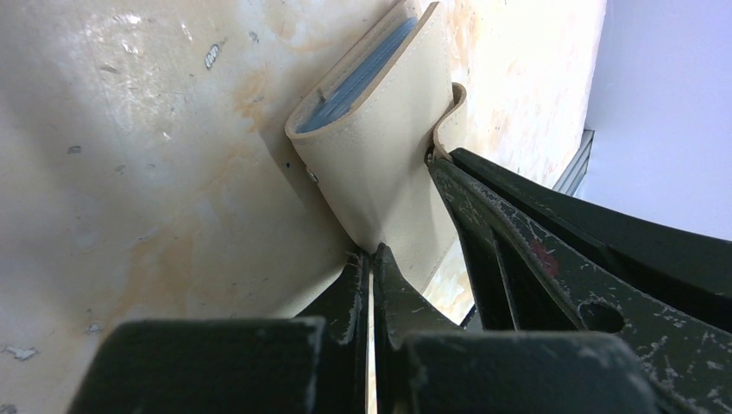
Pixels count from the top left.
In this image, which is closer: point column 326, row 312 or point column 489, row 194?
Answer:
point column 326, row 312
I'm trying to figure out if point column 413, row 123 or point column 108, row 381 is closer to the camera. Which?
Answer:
point column 108, row 381
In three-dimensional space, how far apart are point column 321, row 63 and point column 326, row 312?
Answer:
0.075 m
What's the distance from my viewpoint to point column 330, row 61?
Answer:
0.117 m
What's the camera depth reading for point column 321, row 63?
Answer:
0.114 m
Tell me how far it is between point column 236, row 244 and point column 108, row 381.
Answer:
0.077 m
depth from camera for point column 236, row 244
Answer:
0.105 m
